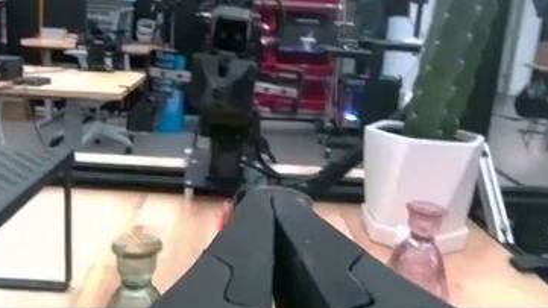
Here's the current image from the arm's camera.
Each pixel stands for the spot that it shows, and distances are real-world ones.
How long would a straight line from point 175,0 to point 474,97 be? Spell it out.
four thousand one hundred eighty-nine millimetres

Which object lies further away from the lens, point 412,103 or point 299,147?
point 299,147

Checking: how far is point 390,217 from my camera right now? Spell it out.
six hundred twenty-three millimetres

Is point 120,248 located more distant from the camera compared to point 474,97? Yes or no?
no

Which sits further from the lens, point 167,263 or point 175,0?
point 175,0

